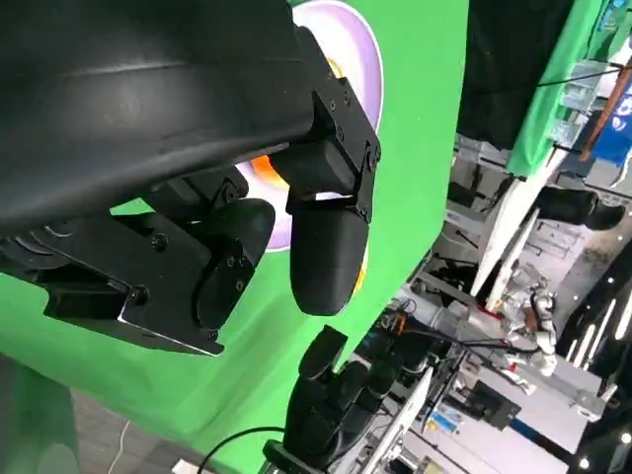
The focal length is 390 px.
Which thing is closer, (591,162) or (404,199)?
(404,199)

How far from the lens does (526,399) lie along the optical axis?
3302 millimetres

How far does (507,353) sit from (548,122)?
244.4 cm

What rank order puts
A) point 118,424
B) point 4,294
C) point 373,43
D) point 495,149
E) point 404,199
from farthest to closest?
1. point 118,424
2. point 495,149
3. point 404,199
4. point 373,43
5. point 4,294

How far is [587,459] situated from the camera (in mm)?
3401

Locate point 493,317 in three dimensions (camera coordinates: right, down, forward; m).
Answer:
(1.326, 0.612, 2.988)

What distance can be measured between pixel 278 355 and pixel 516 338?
115.50 inches

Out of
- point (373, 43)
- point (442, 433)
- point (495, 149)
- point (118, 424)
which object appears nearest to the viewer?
point (373, 43)

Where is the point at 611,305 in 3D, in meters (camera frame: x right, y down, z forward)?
(2.799, 0.650, 3.706)

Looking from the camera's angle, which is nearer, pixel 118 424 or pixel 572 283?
pixel 118 424

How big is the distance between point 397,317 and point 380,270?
2.351 metres

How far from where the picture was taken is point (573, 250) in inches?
144.69

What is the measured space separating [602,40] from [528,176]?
1.129 ft

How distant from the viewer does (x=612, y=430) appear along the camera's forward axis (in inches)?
134.05

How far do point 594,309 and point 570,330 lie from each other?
31.9 centimetres

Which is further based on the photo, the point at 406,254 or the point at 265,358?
the point at 406,254

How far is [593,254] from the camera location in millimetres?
3852

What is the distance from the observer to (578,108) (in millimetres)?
891

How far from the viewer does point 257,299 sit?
386mm

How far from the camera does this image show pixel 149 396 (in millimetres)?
321

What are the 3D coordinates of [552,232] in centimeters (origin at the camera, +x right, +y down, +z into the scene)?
(223.8, -5.8, 373.9)

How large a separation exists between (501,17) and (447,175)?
388 mm

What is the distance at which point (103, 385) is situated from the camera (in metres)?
0.280
